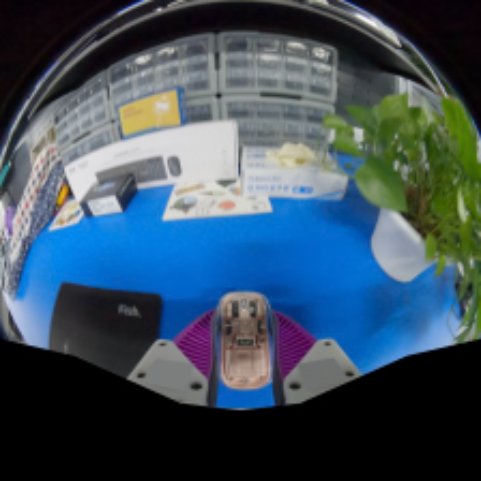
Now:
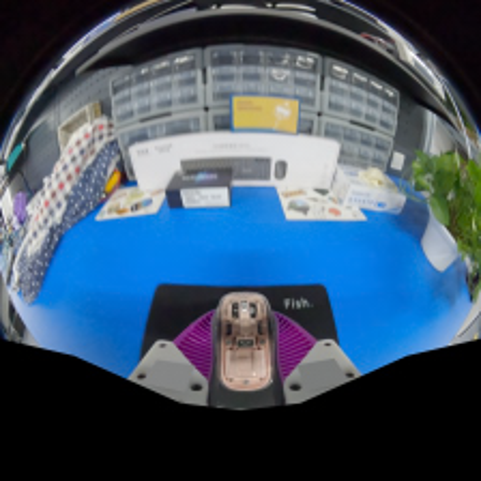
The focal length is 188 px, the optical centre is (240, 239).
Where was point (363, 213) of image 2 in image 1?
[271, 203]
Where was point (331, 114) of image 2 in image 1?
[233, 92]
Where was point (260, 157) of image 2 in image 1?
[152, 158]
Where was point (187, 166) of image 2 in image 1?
[100, 177]
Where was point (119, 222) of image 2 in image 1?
[60, 232]
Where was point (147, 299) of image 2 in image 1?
[56, 293]
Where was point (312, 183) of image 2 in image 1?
[214, 175]
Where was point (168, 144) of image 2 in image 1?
[85, 161]
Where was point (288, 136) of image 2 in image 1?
[173, 129]
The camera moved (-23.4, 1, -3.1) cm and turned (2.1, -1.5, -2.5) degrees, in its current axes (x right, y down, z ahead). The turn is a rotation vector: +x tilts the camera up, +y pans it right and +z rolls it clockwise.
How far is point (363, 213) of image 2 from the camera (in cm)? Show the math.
Match in image 1: (271, 203)
Lens distortion: too large to triangulate
Depth by eye ≈ 39.9 cm
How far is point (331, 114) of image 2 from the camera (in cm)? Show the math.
Match in image 1: (233, 92)
Lens distortion: too large to triangulate
Depth by eye ≈ 37.1 cm
